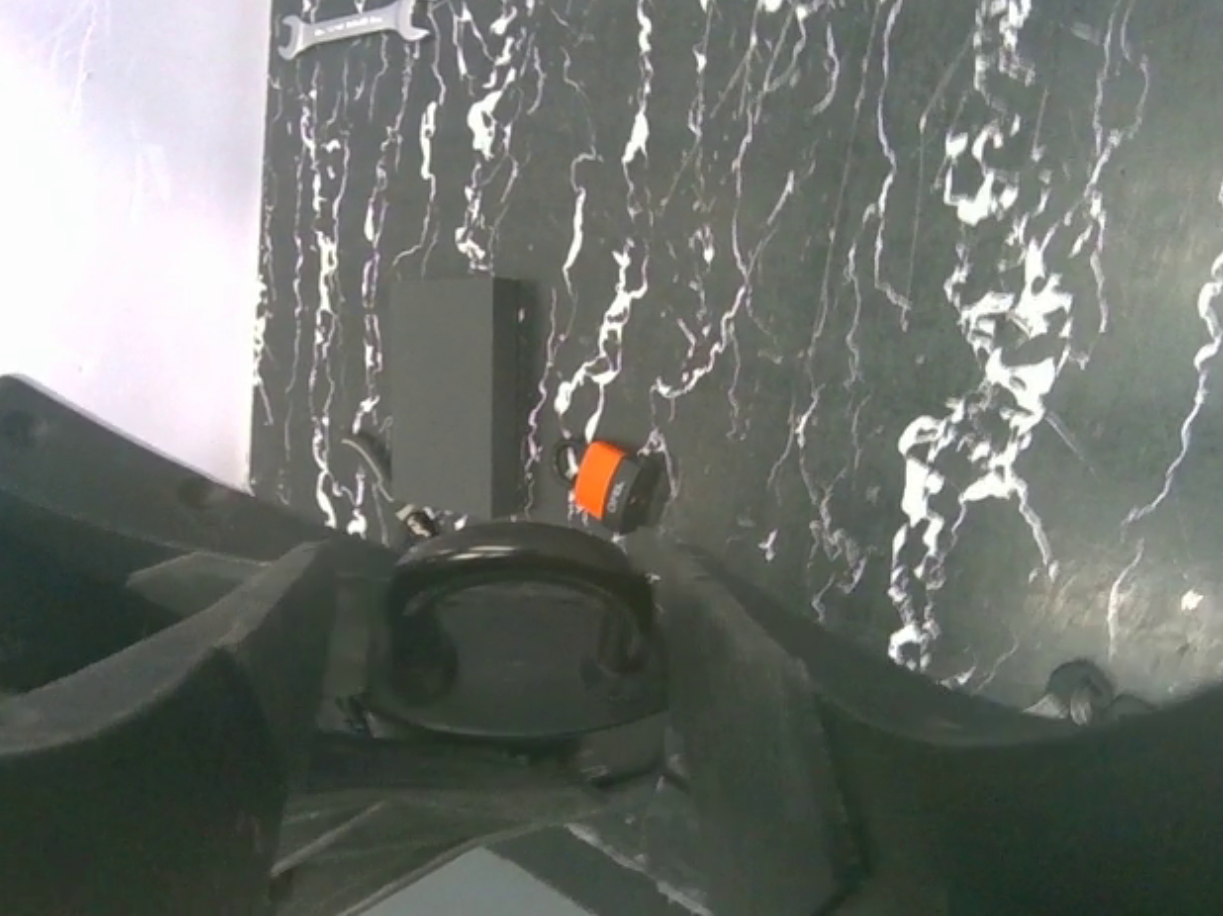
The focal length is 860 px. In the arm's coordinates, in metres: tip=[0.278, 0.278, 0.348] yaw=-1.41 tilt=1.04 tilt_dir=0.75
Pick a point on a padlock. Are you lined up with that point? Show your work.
Padlock: pixel (610, 479)
Where the gripper would land, going straight down: (499, 559)
Offset right in the picture ≈ -0.196 m (measured parallel to the ground, though from here the point appears right of the landing spot)
Offset up in the picture ≈ -0.023 m (measured parallel to the ground, though from here the point appears above the landing spot)
Picture right, in the arm's axes = (cos(yaw), sin(yaw)) = (cos(-1.41), sin(-1.41)) = (0.160, -0.987)
Picture up, in the arm's axes = (-sin(yaw), cos(yaw)) = (0.987, 0.160)
Move = offset right × picture right + offset up × picture up = -0.196 × (0.160, -0.987) + (-0.023) × (0.987, 0.160) = (-0.054, 0.190) m
New position = tip + move = (0.278, 0.278) + (-0.054, 0.190) = (0.224, 0.468) m
Distance to move = √((-0.054)² + 0.190²) = 0.198 m
Lined up (within 0.02 m)? 0.198 ≥ 0.02, so no
